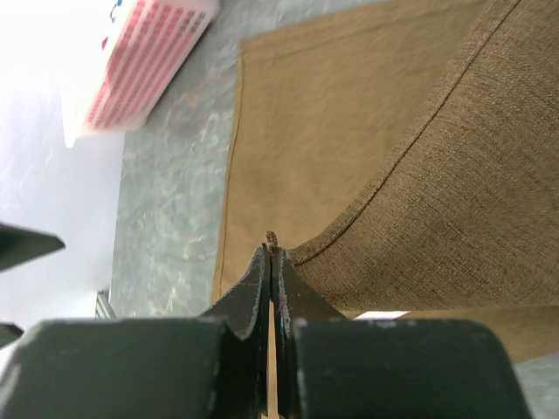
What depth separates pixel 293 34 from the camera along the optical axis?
0.29 m

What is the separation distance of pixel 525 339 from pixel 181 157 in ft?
1.33

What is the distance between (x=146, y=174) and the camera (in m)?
0.55

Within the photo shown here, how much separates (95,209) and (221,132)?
0.46 m

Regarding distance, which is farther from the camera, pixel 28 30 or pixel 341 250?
pixel 28 30

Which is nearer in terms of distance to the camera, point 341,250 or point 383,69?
point 341,250

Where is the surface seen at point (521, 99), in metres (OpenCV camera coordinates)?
(0.097, -0.044, 0.135)

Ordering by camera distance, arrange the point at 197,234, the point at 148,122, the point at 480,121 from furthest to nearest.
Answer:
the point at 148,122 → the point at 197,234 → the point at 480,121

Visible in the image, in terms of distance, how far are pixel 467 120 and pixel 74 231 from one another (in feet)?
2.46

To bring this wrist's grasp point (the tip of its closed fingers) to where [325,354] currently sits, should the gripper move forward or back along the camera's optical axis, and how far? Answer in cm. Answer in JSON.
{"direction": "back", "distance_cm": 11.7}

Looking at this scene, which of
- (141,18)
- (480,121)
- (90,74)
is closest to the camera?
(480,121)

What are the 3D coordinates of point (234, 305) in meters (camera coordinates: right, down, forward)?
(-0.011, 0.024, 0.086)

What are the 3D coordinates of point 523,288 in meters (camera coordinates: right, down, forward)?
(0.097, 0.031, 0.133)

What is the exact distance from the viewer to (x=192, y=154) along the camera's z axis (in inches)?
16.93

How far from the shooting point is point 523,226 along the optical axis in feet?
0.44

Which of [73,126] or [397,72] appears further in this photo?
[73,126]

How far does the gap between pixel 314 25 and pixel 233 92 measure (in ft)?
0.39

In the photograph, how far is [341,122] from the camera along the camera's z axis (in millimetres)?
250

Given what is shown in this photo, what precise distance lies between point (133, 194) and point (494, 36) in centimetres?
57.4

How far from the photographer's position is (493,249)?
13.5 centimetres

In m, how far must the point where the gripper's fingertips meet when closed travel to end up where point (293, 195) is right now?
0.14

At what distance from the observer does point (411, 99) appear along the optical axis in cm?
20.7

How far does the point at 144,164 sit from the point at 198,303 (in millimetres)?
265

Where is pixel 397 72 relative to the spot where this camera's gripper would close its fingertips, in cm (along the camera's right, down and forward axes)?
(7.8, -10.8, 6.6)

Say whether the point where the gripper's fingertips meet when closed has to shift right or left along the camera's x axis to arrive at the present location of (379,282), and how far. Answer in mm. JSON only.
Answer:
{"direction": "right", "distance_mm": 44}

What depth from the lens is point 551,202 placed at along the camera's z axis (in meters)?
0.13

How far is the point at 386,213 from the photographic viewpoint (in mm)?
143
